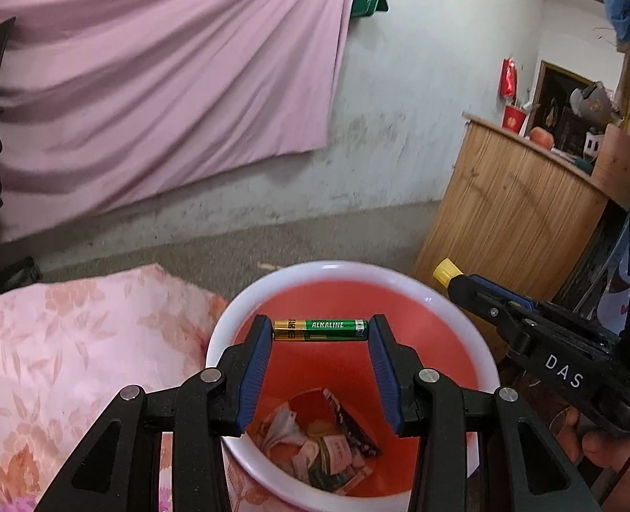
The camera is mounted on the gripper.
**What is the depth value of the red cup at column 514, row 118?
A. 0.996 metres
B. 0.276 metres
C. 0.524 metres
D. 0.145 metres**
C. 0.524 metres

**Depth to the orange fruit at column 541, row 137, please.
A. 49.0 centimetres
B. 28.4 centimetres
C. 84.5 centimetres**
A. 49.0 centimetres

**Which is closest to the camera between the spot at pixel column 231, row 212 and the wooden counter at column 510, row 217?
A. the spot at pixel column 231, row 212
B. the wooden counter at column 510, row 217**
B. the wooden counter at column 510, row 217

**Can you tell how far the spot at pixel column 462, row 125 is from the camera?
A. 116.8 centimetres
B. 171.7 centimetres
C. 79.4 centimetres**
B. 171.7 centimetres

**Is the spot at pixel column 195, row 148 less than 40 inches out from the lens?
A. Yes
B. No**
A. Yes

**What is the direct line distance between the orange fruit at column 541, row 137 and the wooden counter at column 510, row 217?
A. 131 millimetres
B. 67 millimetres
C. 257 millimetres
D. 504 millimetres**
C. 257 millimetres

